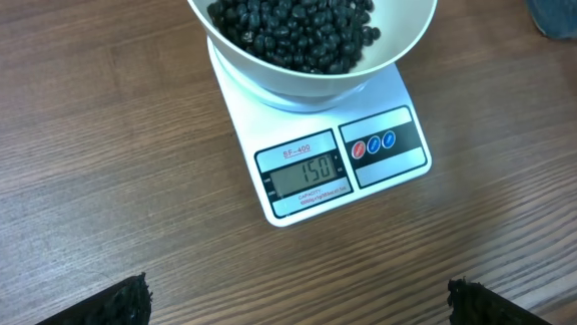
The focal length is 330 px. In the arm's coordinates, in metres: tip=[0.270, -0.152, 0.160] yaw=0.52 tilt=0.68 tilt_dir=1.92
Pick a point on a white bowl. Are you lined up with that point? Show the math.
White bowl: pixel (402, 16)
Going straight down, the gripper lands at: (278, 268)
Error right in the image ≈ 0.083 m
Error up in the image ≈ 0.184 m
Image right, in the arm's axes = (cos(yaw), sin(yaw)) = (cos(0.52), sin(0.52)) = (0.868, 0.497)
Image up, in the arm's axes = (-sin(yaw), cos(yaw)) = (-0.497, 0.868)
Move = error right × image right + error up × image up = 0.083 × (0.868, 0.497) + 0.184 × (-0.497, 0.868) = (-0.019, 0.201) m
New position = tip + move = (0.270, -0.152) + (-0.019, 0.201) = (0.251, 0.049) m
Length of the move = √((-0.019)² + 0.201²) = 0.202 m
Lined up (within 0.02 m)? 0.202 ≥ 0.02, so no
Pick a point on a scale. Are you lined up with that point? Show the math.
Scale: pixel (335, 148)
Going straight down, the gripper lands at: (278, 268)
Error right in the image ≈ 0.043 m
Error up in the image ≈ 0.095 m
Image right, in the arm's axes = (cos(yaw), sin(yaw)) = (cos(0.52), sin(0.52)) = (0.868, 0.497)
Image up, in the arm's axes = (-sin(yaw), cos(yaw)) = (-0.497, 0.868)
Move = error right × image right + error up × image up = 0.043 × (0.868, 0.497) + 0.095 × (-0.497, 0.868) = (-0.010, 0.104) m
New position = tip + move = (0.270, -0.152) + (-0.010, 0.104) = (0.260, -0.048) m
Length of the move = √((-0.010)² + 0.104²) = 0.104 m
Lined up (within 0.02 m)? 0.104 ≥ 0.02, so no
